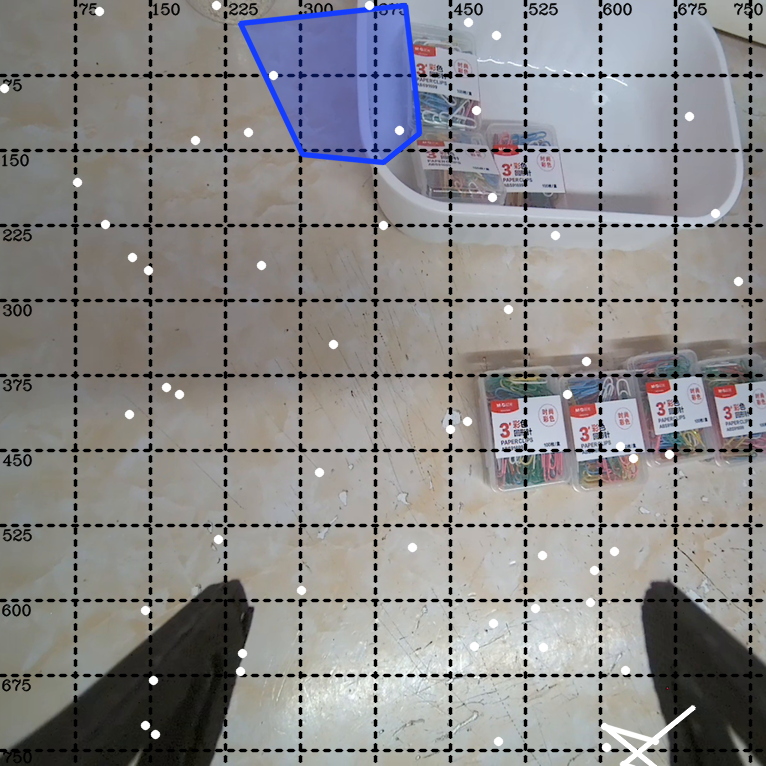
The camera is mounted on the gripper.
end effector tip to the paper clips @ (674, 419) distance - 23.4 cm
